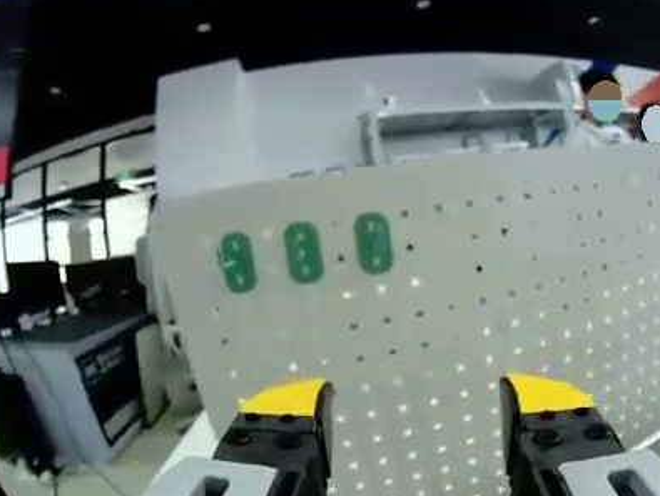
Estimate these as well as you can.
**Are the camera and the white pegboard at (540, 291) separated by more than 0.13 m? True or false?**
true

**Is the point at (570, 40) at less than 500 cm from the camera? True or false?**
true

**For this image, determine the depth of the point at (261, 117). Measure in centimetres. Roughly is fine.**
272 cm

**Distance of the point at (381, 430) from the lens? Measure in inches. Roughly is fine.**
10 in

